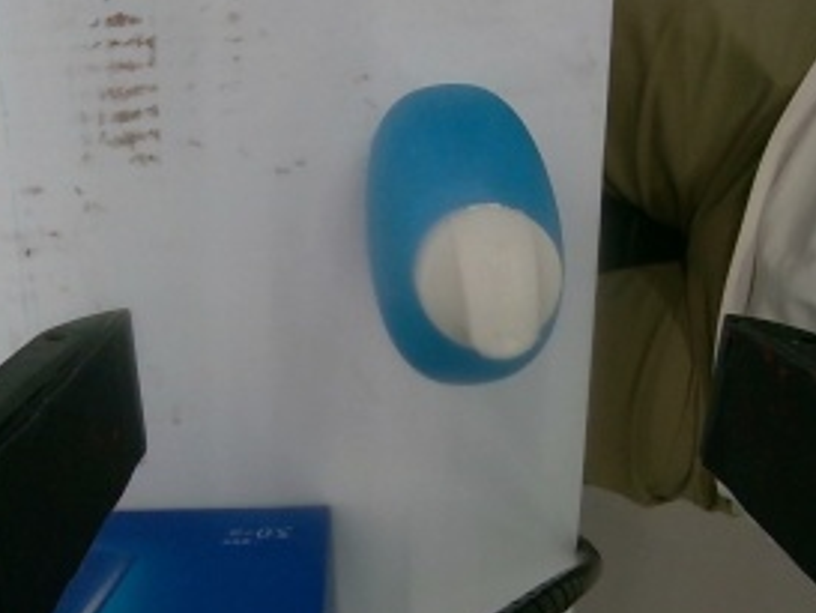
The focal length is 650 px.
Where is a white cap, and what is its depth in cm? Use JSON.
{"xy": [488, 264], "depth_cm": 14.2}
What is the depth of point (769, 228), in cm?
39.4
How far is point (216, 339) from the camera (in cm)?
34.3
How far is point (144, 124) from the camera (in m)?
0.323
